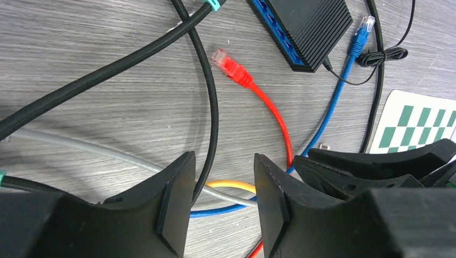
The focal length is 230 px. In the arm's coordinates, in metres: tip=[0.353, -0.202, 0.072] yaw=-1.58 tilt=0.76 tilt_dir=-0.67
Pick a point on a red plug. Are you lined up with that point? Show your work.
Red plug: pixel (235, 71)
Where the gripper would land if lowered vertically: (188, 132)
Error right in the picture ≈ 0.036 m
Error up in the picture ≈ 0.051 m
Picture right, in the arm's axes = (cos(yaw), sin(yaw)) = (cos(-1.58), sin(-1.58)) = (-0.009, -1.000)
Picture up, in the arm's axes = (-sin(yaw), cos(yaw)) = (1.000, -0.009)
Move = error right * picture right + error up * picture up = 0.036 * (-0.009, -1.000) + 0.051 * (1.000, -0.009) = (0.051, -0.036) m
Goal = tip + move = (0.353, -0.202) + (0.051, -0.036) = (0.404, -0.238) m
Length of the move = sqrt(0.051^2 + (-0.036)^2) = 0.062 m
Lined up (within 0.02 m)? 0.062 >= 0.02, so no
